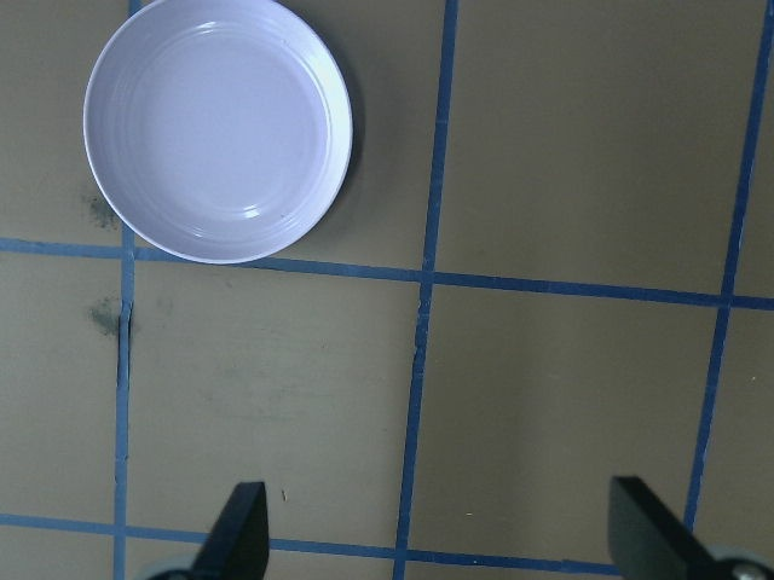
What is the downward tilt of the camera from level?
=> 83°
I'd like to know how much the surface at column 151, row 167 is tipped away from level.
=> 13°
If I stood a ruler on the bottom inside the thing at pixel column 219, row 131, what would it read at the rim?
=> 0.9 inches
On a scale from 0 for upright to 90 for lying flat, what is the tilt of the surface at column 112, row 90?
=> 53°
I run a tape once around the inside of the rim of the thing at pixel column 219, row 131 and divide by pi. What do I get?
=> 7.4 inches
